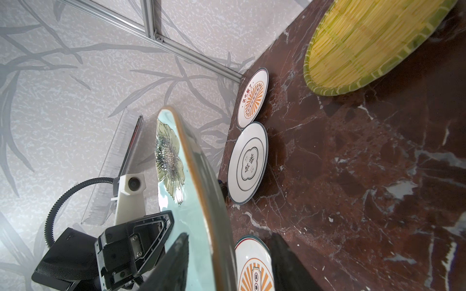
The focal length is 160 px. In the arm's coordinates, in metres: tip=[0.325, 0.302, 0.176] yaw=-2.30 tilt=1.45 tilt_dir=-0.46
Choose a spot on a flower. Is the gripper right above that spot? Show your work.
Flower: at (169, 163)
Spot straight below the gripper: (397, 268)
Offset right in the picture ≈ -0.068 m
Offset up in the picture ≈ 0.094 m
Picture right, in the arm's axes = (cos(yaw), sin(yaw)) = (cos(-2.30), sin(-2.30)) = (-0.666, -0.746)
Picture up, in the arm's axes = (-sin(yaw), cos(yaw)) = (0.746, -0.666)
Move = offset right × picture right + offset up × picture up = -0.068 × (-0.666, -0.746) + 0.094 × (0.746, -0.666) = (0.115, -0.012) m
Goal = tip + move = (0.325, 0.302) + (0.115, -0.012) = (0.440, 0.290) m
Length of the move = √(0.115² + (-0.012)²) = 0.116 m
Lined up (within 0.02 m)? 0.116 ≥ 0.02, so no
